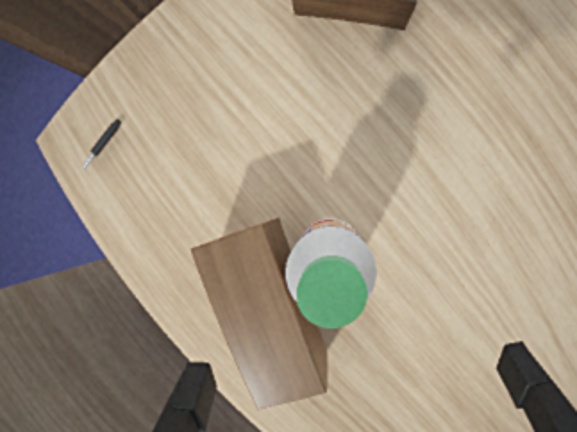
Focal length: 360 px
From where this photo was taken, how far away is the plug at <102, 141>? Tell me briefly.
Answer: Estimated at 11 in.
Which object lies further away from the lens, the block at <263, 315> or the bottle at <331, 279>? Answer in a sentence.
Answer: That would be the block.
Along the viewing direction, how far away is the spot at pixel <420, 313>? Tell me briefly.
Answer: Approximately 11 in.
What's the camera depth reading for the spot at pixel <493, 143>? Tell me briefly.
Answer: About 10 in from the camera.
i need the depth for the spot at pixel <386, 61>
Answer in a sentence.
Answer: It's 11 in away.
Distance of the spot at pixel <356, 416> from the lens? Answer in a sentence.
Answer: I'd say 11 in.
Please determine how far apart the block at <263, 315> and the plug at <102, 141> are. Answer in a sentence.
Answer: That's roughly 8 in.
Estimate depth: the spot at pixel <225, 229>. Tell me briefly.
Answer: Somewhere near 11 in.
